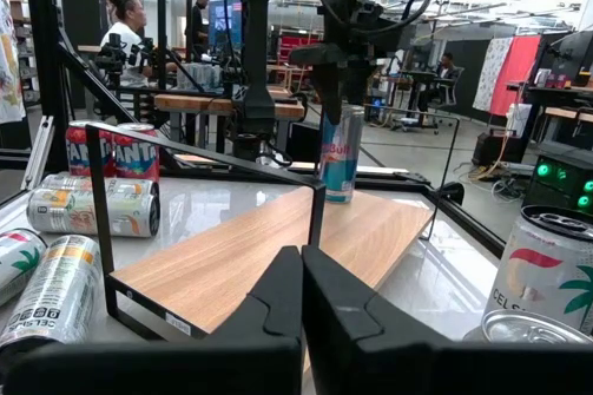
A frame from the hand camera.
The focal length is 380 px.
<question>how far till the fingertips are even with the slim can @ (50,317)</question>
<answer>Roughly 5.1 inches.</answer>
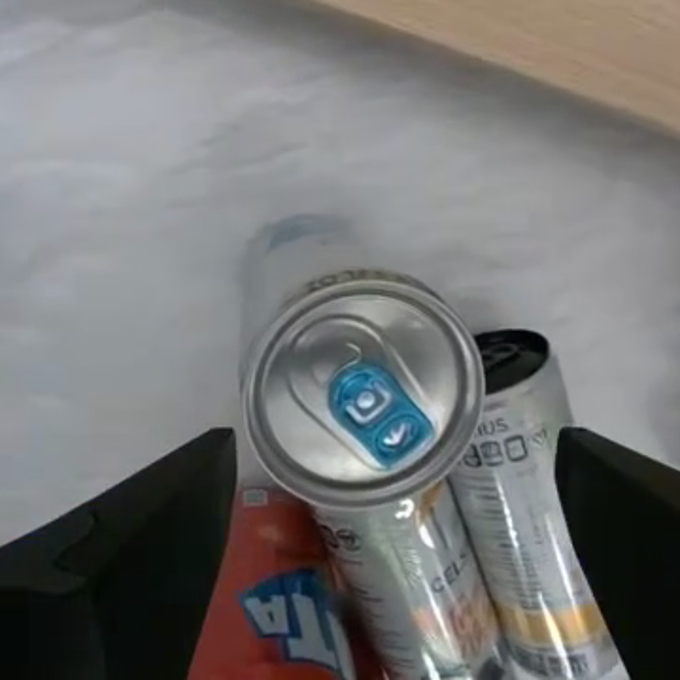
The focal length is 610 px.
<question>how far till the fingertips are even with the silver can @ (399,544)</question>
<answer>Roughly 3.8 inches.</answer>
